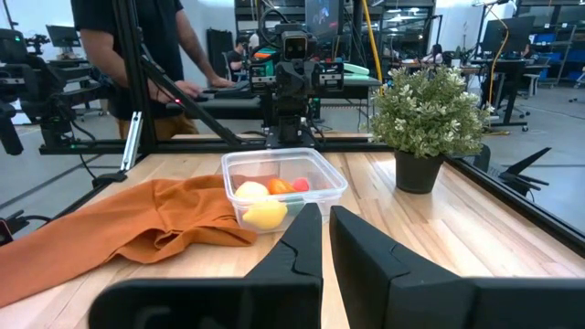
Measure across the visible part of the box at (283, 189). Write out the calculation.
Real size: about 16.5 cm
Opposite edges: (226, 195), (346, 183)
Size in the image = sqrt((346 - 226)^2 + (195 - 183)^2) = 121 px
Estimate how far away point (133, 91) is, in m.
0.679
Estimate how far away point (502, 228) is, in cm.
43.1
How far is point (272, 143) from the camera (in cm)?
73.1
